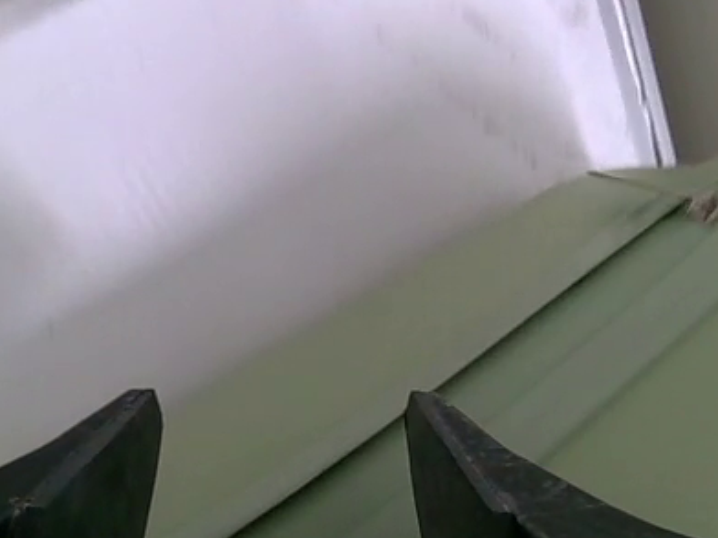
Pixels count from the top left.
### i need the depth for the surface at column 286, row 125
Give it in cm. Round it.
27 cm.

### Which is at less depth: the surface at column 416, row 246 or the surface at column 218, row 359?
The surface at column 218, row 359.

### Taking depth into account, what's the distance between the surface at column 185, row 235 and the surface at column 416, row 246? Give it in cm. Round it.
11 cm.

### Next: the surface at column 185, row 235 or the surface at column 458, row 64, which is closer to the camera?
The surface at column 185, row 235.

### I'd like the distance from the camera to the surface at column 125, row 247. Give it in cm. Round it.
24 cm.

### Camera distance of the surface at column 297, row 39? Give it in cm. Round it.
27 cm.

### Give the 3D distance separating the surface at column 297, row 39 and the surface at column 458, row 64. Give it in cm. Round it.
8 cm.

